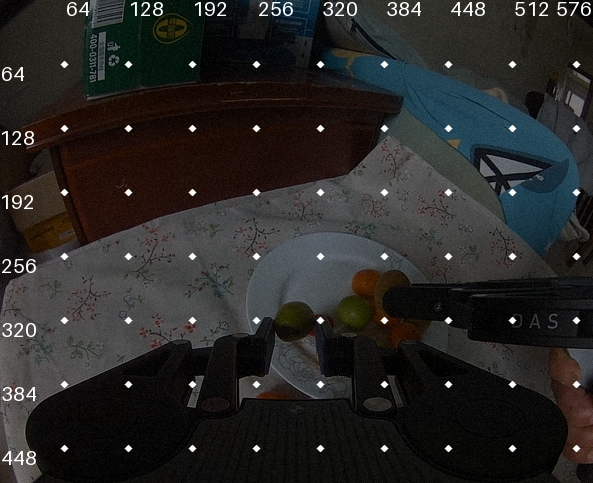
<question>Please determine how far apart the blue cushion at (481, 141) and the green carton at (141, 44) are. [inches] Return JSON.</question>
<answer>{"answer_in": 15.7}</answer>
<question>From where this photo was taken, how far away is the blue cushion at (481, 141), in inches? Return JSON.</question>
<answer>{"answer_in": 11.1}</answer>
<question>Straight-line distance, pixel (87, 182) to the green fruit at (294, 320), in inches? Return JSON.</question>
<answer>{"answer_in": 10.1}</answer>
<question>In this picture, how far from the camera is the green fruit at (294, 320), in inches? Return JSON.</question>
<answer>{"answer_in": 5.8}</answer>
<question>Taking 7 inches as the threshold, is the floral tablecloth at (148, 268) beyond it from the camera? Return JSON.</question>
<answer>{"answer": true}</answer>
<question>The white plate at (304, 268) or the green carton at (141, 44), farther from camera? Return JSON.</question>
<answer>{"answer": "white plate"}</answer>
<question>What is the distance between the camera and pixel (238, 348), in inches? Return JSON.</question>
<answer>{"answer_in": 4.0}</answer>
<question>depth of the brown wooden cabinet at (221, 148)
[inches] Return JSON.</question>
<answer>{"answer_in": 11.5}</answer>
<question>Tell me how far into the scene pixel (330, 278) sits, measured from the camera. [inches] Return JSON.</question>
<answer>{"answer_in": 11.5}</answer>
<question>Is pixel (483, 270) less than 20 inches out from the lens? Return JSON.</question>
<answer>{"answer": true}</answer>
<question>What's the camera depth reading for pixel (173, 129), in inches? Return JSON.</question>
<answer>{"answer_in": 9.5}</answer>
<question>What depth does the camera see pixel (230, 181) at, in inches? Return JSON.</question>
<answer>{"answer_in": 13.1}</answer>
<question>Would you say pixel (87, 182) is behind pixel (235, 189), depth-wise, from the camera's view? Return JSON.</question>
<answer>{"answer": false}</answer>
